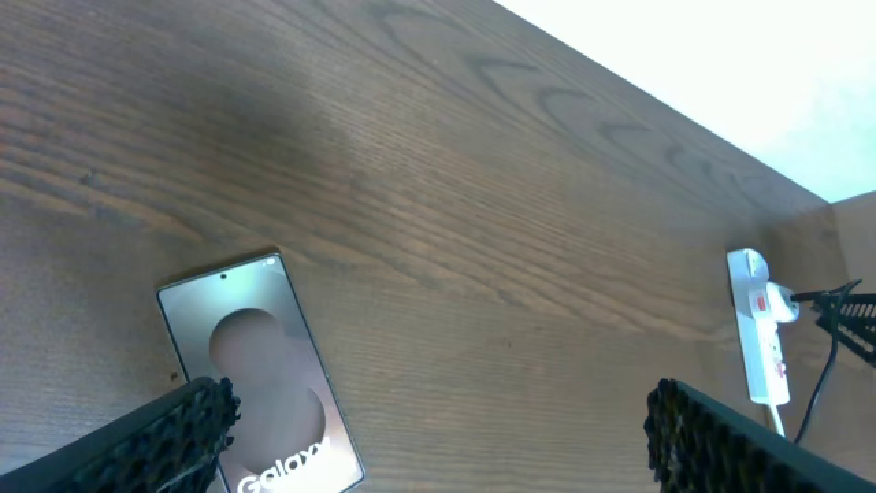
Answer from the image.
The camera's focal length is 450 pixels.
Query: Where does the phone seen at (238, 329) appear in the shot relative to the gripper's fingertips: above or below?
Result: above
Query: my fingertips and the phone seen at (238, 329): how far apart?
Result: roughly 22.4 cm
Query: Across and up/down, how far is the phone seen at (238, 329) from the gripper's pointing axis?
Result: 12.7 cm left and 9.7 cm down
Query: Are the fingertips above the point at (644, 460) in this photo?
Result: yes
